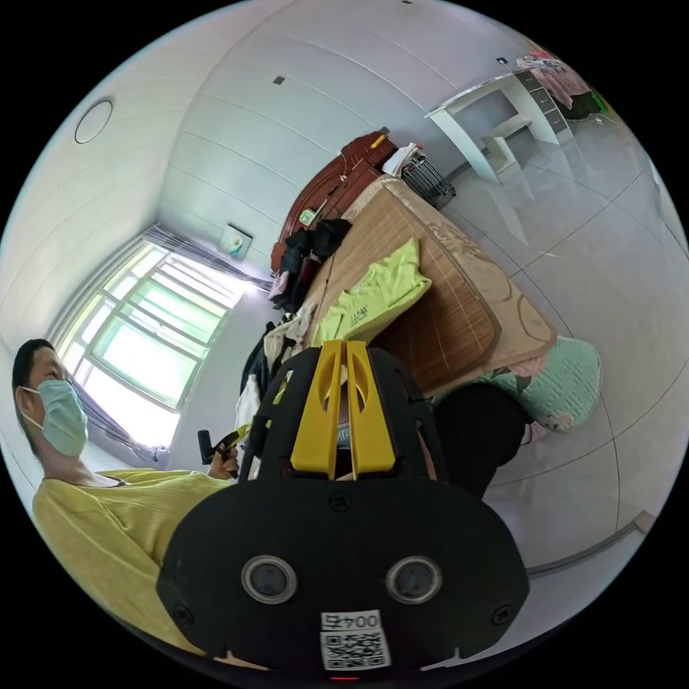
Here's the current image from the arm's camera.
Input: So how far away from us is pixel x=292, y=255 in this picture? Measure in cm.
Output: 188.5 cm
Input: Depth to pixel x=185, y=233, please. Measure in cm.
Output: 234.1 cm
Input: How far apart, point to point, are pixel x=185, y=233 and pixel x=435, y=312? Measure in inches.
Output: 153.2 in
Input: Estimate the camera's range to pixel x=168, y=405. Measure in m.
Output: 1.746 m
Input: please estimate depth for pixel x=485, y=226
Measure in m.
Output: 1.064 m
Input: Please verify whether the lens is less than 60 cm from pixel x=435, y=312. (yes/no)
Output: yes
